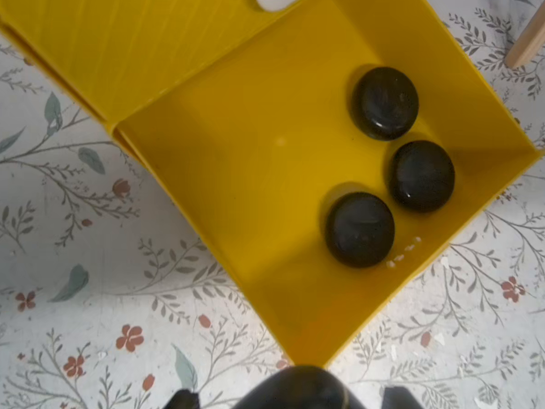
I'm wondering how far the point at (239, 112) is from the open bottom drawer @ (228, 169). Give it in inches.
roughly 1.6 inches

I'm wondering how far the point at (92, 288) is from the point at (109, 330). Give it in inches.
roughly 1.1 inches

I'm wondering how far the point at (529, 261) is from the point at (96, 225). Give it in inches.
roughly 12.4 inches

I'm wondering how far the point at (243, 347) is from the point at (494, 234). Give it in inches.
roughly 8.0 inches

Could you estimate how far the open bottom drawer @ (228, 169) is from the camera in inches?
It's roughly 8.5 inches from the lens.

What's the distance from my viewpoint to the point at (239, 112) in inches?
Estimated at 8.8 inches.

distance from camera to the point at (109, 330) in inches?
7.8 inches, roughly.

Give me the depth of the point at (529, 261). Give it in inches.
Depth: 8.9 inches.

